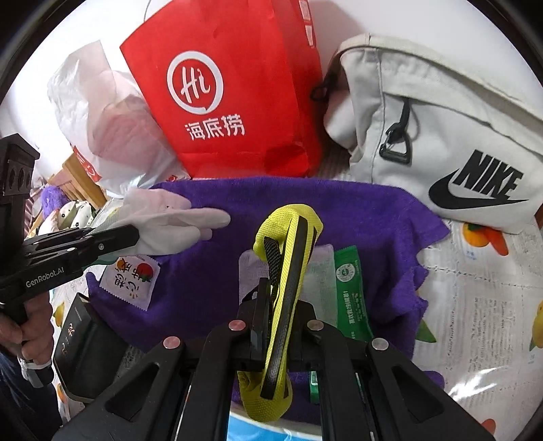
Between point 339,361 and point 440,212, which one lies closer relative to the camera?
point 339,361

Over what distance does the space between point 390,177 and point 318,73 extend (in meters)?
0.16

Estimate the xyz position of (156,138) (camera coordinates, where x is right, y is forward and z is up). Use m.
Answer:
(-0.205, 0.292, 0.159)

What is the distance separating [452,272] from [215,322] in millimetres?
236

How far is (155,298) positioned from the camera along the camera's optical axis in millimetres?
202

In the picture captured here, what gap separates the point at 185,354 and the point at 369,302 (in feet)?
0.45

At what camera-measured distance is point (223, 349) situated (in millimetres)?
61

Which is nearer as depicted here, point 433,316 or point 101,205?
point 433,316

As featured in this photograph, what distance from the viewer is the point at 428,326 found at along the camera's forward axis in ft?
0.43

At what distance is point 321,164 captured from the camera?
0.27 m

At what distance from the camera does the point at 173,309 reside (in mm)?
190

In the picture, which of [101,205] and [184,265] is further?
[101,205]

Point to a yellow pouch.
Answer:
(288, 224)

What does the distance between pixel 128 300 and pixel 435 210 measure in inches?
13.52

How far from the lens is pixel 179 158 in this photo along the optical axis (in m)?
0.31

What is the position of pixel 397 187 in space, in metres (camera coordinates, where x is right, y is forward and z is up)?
(0.118, 0.176, 0.042)

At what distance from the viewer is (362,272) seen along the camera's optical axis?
6.51 inches

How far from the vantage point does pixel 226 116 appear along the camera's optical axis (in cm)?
20.9
